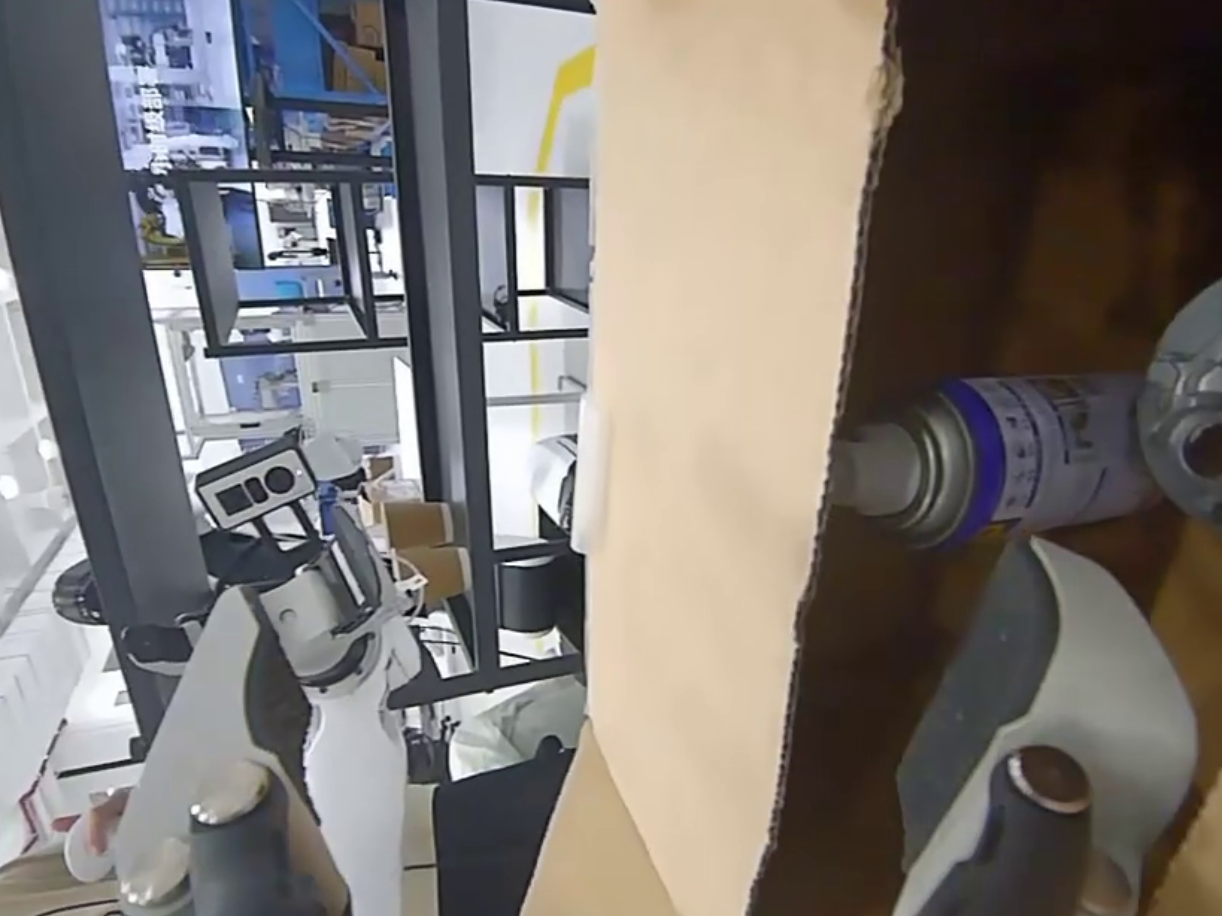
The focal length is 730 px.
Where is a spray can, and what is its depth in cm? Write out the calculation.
Pixel: (1040, 452)
Edges: (979, 379), (999, 528)
Size in the image = √((999 - 979)² + (528 - 379)²) = 150 px
Actual size ≈ 3.7 cm
Distance from the camera = focal length × actual size / size in the image = 730 × 3.7 / 150 = 18.0 cm
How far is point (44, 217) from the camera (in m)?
0.526
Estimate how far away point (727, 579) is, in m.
0.157
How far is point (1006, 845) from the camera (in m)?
0.070
